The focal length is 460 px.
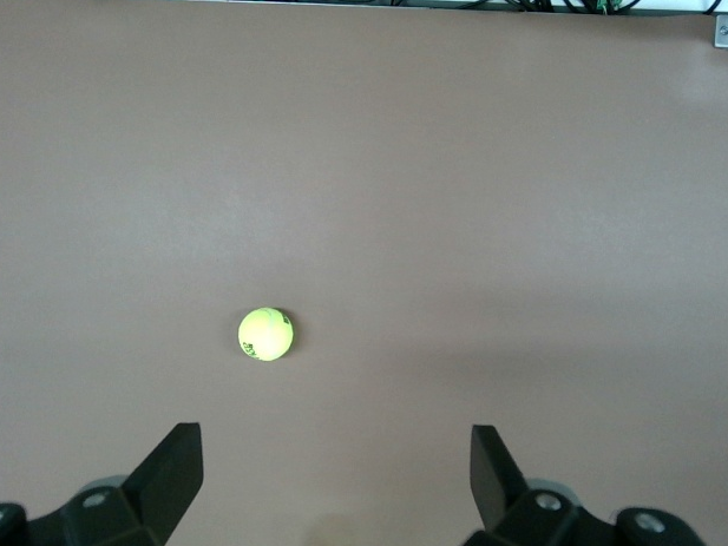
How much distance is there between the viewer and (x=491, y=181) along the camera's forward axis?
619 millimetres

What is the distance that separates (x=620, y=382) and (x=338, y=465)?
0.409 m

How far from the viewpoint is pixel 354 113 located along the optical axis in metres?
0.616

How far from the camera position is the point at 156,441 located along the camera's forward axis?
0.631 metres

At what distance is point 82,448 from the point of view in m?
0.631

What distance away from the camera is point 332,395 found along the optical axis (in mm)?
629

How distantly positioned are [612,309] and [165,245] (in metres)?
0.619

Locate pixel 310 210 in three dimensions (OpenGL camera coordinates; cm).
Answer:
(-7.2, 8.4, -62.0)

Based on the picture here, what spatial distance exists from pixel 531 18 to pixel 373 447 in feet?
2.041

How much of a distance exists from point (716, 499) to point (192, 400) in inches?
29.45

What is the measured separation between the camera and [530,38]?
2.010ft

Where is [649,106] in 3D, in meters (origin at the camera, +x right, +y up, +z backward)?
(0.387, 0.225, -0.617)

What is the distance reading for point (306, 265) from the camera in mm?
623

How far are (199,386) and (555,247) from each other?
524 mm

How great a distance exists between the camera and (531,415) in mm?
631

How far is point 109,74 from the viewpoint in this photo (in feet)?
2.010

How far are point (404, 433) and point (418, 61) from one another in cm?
50.7

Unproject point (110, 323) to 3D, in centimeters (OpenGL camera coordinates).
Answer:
(-34.9, -7.0, -62.5)
